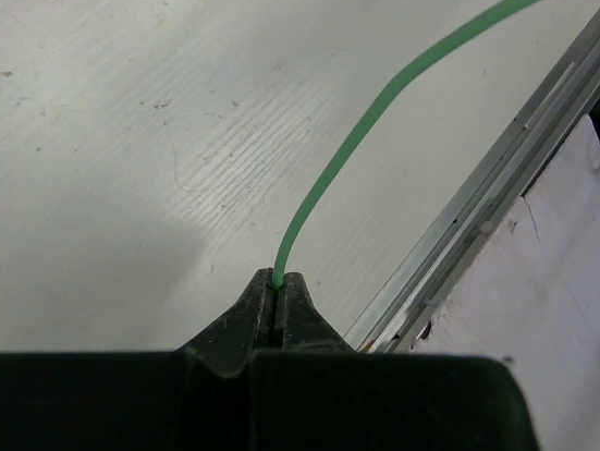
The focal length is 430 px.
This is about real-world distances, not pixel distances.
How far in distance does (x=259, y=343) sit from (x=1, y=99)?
14.7 centimetres

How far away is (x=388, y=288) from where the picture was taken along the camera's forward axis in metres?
0.257

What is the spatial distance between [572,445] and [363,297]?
0.937 ft

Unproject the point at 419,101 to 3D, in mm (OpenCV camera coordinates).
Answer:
(70, -72, 251)

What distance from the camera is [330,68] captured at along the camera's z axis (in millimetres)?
222

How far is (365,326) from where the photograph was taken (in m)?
0.252

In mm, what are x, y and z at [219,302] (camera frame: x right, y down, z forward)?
(-39, 38, 208)

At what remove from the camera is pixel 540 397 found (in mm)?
342

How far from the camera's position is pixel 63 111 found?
0.169 metres

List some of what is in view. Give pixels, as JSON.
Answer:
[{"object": "cable", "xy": [370, 109]}]

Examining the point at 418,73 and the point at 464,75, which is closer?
the point at 418,73

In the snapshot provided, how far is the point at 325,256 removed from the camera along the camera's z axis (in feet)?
0.765

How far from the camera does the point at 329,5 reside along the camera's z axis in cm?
21.8

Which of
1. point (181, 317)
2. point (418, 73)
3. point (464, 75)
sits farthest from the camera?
point (464, 75)

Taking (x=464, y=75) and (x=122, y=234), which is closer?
(x=122, y=234)

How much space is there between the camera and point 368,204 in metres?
0.243

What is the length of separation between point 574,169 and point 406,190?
0.163 m

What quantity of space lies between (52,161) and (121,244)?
0.043 m
